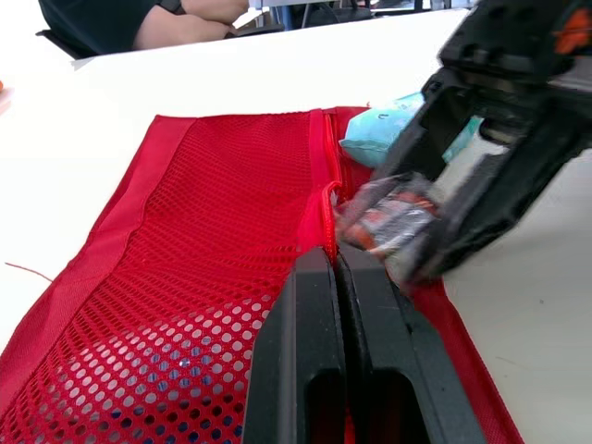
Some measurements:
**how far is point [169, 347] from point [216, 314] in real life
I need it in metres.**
0.019

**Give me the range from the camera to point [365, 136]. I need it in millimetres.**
206

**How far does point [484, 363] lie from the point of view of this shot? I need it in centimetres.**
12.3

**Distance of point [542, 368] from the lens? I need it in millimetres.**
120

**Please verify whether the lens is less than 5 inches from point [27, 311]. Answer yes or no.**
no

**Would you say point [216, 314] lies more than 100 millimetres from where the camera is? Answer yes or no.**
yes

